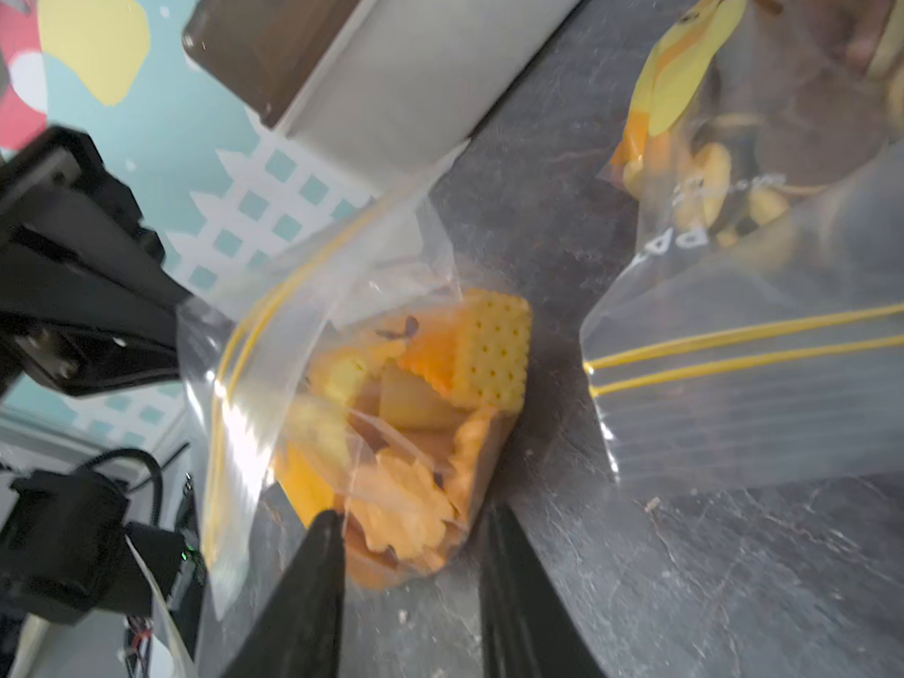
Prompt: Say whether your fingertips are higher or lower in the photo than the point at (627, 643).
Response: higher

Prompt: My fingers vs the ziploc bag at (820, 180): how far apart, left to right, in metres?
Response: 0.101 m right

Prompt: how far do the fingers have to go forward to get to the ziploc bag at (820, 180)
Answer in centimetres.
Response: 5.2 cm

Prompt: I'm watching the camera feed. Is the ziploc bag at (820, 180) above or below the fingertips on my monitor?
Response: above

